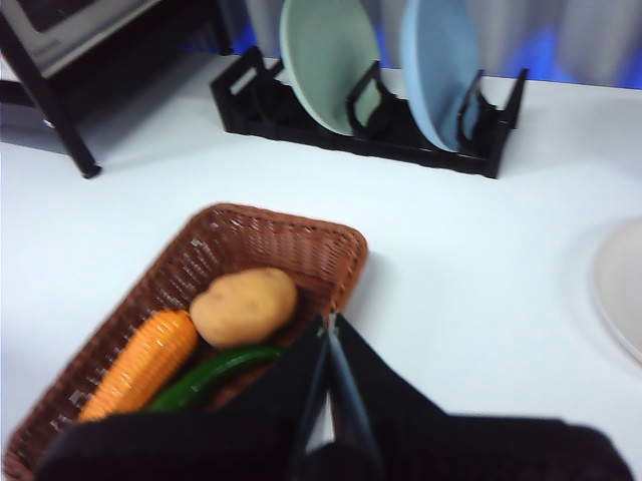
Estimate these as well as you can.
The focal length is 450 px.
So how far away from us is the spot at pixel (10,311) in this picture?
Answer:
0.500 meters
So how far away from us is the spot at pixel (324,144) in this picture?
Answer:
0.638 meters
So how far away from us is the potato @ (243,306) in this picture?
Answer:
0.375 meters
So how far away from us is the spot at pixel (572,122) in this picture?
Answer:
0.609 meters
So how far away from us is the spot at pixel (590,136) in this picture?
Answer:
0.584 meters
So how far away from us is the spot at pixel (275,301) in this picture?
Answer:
0.382 meters
